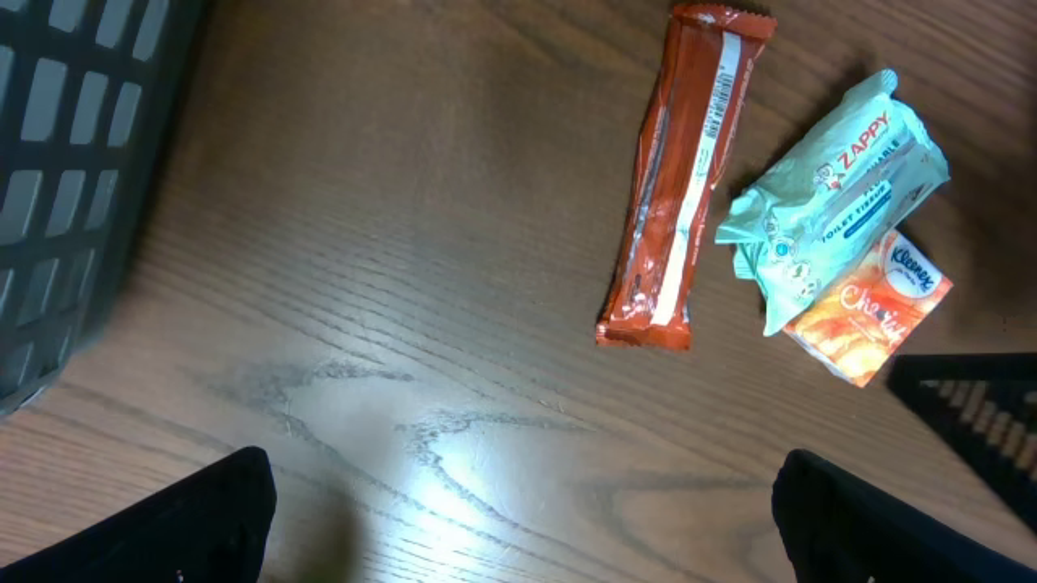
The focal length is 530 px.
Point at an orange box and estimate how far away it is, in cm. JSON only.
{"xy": [851, 331], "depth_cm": 27.4}
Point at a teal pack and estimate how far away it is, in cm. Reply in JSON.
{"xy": [854, 177], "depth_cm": 25.3}
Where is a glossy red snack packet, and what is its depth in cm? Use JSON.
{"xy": [718, 34], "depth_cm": 25.3}
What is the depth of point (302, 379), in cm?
28.7
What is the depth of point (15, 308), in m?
0.19
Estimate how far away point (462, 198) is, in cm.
27.5
